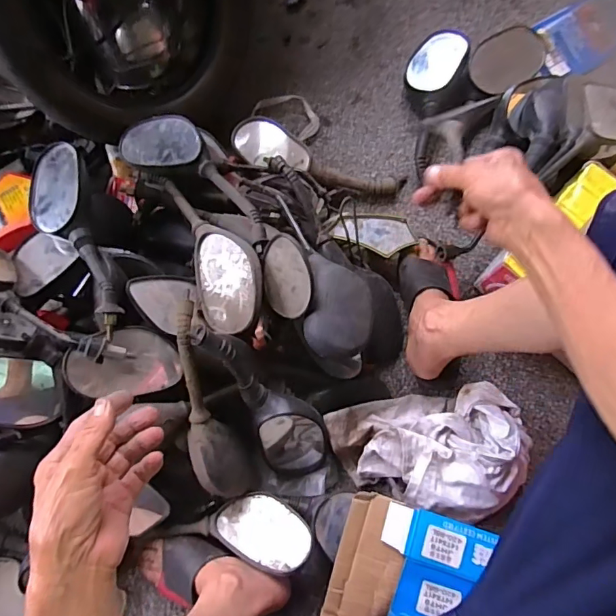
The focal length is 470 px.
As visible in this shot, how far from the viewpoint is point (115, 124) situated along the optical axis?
28.00 inches

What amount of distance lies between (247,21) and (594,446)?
773mm

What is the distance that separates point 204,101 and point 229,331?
0.382 m

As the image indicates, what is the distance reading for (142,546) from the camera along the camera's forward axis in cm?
66.2

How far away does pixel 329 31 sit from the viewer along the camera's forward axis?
2.897 feet

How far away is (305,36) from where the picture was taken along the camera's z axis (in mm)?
878

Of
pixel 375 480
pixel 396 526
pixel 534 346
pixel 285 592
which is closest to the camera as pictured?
pixel 396 526

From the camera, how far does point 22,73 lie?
2.131ft

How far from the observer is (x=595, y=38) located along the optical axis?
2.859 ft

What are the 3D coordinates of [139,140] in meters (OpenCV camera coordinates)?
(-0.251, -0.249, 0.705)

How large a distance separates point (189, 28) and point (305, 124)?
0.269 meters

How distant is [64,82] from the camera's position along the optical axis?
0.673 meters

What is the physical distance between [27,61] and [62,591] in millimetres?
665

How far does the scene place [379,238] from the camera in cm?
72.9

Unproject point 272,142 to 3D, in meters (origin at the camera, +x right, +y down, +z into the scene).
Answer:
(-0.072, -0.334, 0.959)

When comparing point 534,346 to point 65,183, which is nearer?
point 534,346

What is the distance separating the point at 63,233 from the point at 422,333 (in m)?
0.489

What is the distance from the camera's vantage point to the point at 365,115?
2.741 feet

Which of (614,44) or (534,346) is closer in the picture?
(534,346)

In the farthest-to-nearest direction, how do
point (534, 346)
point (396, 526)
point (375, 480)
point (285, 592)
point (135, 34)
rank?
point (135, 34), point (375, 480), point (285, 592), point (534, 346), point (396, 526)

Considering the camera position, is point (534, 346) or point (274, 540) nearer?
point (534, 346)

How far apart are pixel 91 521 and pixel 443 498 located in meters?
0.470

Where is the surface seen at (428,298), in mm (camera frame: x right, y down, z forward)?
(165, -13, 646)
